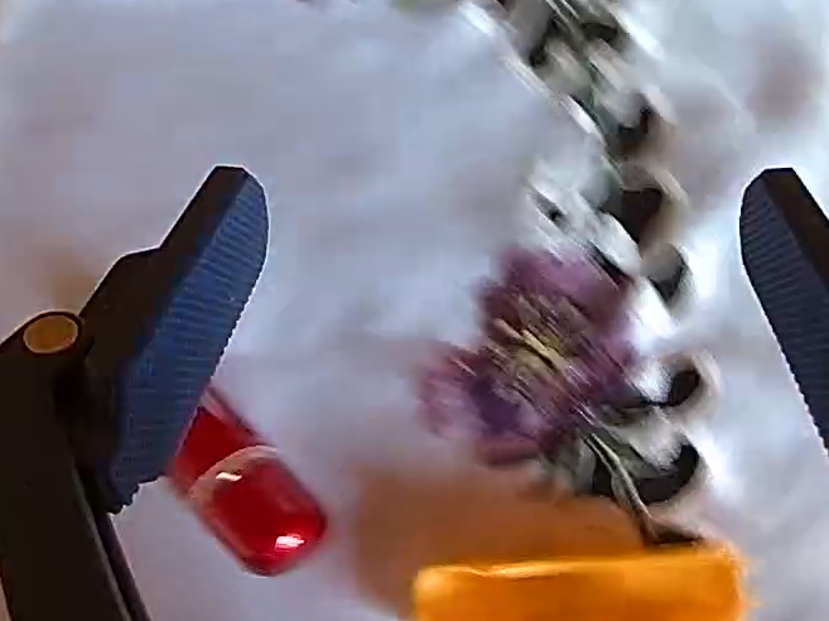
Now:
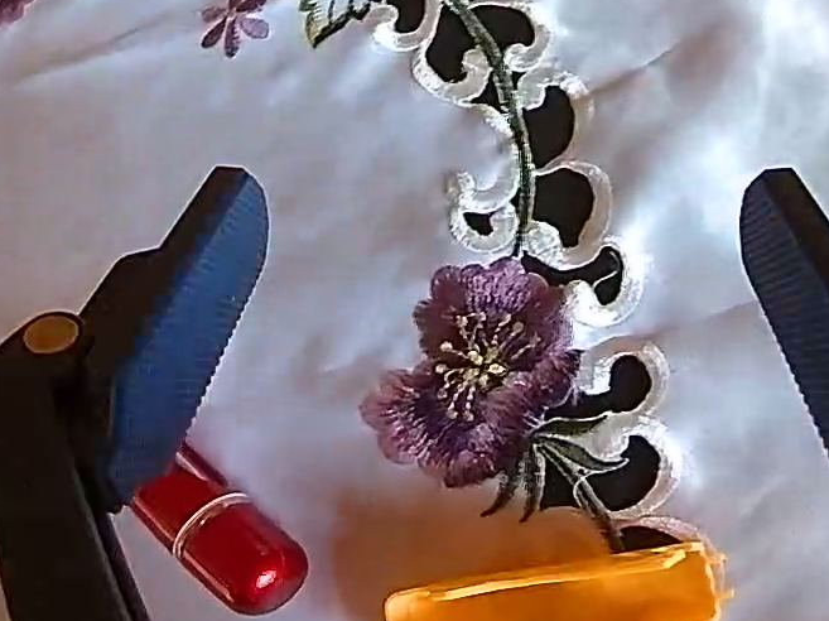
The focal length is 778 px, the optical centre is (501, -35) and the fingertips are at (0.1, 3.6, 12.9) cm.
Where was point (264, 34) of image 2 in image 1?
out of view
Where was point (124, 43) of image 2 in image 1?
out of view
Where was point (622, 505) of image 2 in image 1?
[658, 502]
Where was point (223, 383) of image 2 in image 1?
[259, 339]
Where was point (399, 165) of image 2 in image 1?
[475, 144]
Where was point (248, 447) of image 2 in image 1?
[280, 403]
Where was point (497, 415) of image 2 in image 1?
[546, 400]
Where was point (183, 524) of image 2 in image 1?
[204, 474]
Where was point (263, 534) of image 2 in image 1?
[288, 493]
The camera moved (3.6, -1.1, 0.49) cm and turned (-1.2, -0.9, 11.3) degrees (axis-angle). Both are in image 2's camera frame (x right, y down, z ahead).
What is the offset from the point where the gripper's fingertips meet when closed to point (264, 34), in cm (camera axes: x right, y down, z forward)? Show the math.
In image 1: out of view, so can't triangulate
Depth by eye ≈ 26.2 cm
Right of the camera ≈ -8.3 cm
Down from the camera ≈ 2.4 cm
From the fingertips = (right, down, depth) - fingertips = (-8.3, 2.4, 26.2) - (0.1, 3.6, 12.9) = (-8.4, -1.2, 13.3) cm
Between the fingers? no
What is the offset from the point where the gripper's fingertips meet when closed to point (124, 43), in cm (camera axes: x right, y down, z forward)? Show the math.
In image 1: out of view, so can't triangulate
Depth by eye ≈ 27.2 cm
Right of the camera ≈ -14.4 cm
Down from the camera ≈ 3.0 cm
From the fingertips = (right, down, depth) - fingertips = (-14.4, 3.0, 27.2) - (0.1, 3.6, 12.9) = (-14.5, -0.6, 14.3) cm
Between the fingers? no
